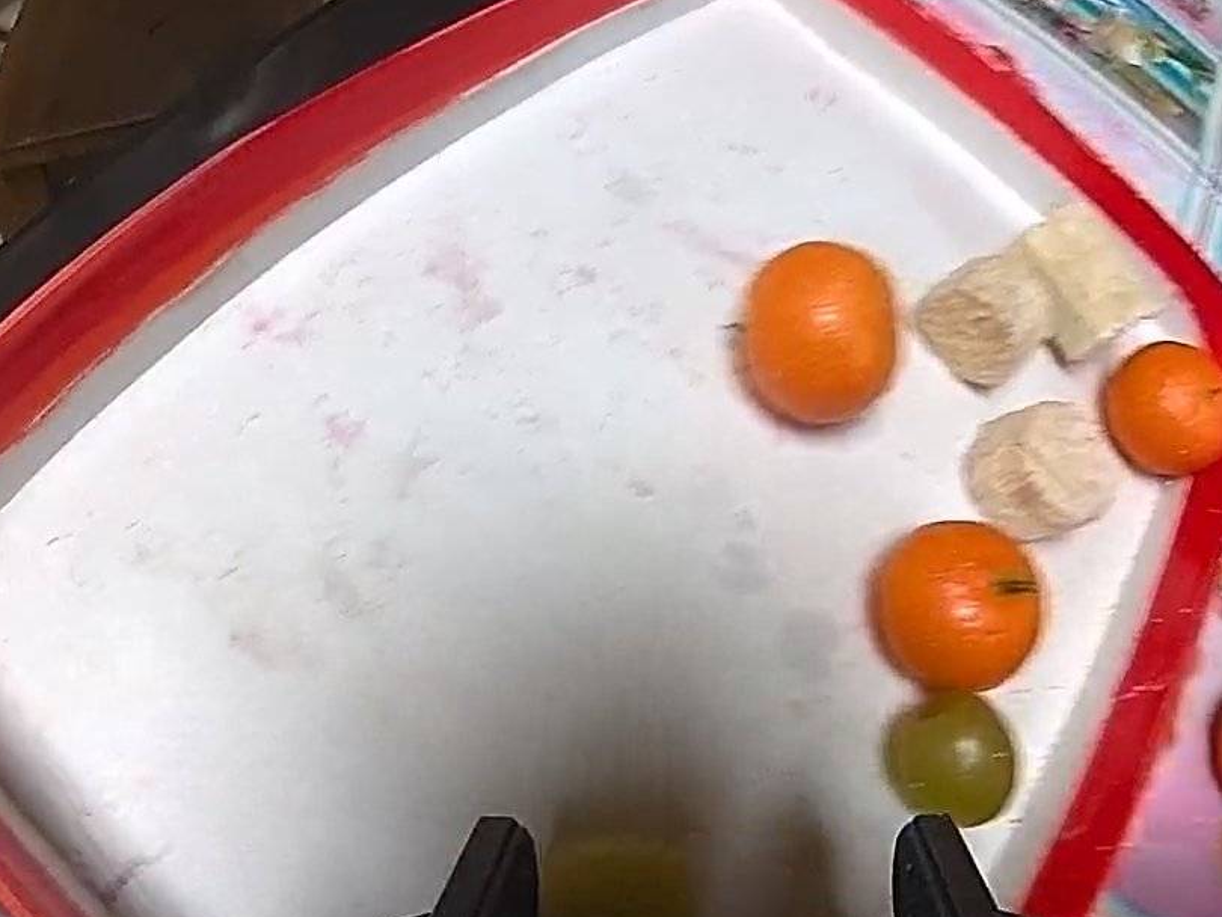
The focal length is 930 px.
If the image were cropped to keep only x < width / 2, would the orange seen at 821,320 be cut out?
Yes.
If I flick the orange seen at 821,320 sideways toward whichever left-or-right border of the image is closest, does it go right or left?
Right.
